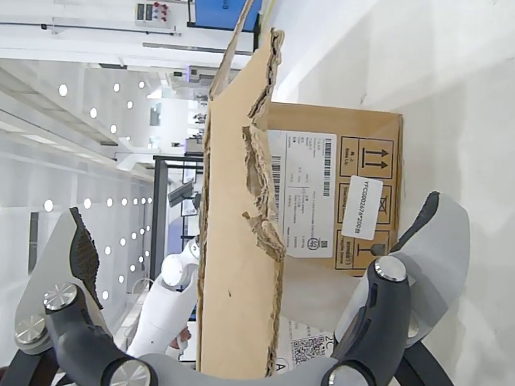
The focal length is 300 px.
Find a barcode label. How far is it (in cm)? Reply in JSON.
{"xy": [327, 149], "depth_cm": 23.3}
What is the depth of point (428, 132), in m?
0.212
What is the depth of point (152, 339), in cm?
67.4
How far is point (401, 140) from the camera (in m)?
0.243
